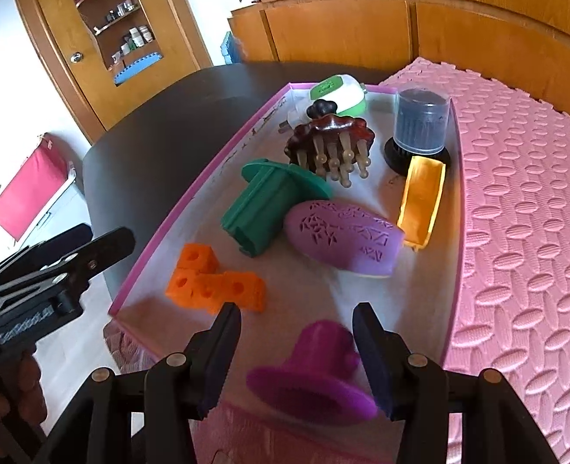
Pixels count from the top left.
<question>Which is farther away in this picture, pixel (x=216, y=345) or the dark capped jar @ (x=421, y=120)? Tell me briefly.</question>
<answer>Looks like the dark capped jar @ (x=421, y=120).</answer>
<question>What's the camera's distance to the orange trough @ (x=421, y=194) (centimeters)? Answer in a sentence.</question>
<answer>That's 15.2 centimeters.</answer>
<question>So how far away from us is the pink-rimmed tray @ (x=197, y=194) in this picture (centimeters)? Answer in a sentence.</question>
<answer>The pink-rimmed tray @ (x=197, y=194) sits about 20.5 centimeters away.</answer>
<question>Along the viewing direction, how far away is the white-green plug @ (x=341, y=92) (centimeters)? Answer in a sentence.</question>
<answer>It's 20.5 centimeters away.</answer>
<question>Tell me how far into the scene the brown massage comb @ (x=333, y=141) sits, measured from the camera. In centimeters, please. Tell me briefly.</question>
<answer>16.2 centimeters.</answer>
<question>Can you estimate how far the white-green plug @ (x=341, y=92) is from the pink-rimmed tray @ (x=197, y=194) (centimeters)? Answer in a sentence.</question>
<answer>My estimate is 14.9 centimeters.</answer>
